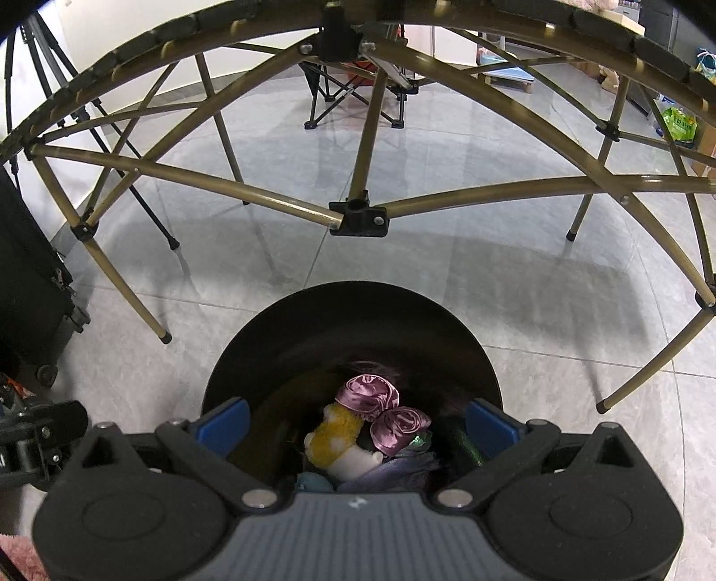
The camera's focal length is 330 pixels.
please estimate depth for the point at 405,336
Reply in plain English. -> The camera sees the point at 405,336 at a depth of 314 millimetres.
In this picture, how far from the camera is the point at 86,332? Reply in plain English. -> The camera sees the point at 86,332 at a depth of 611 millimetres.
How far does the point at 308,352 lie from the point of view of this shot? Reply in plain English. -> The camera sees the point at 308,352 at a depth of 335 millimetres.
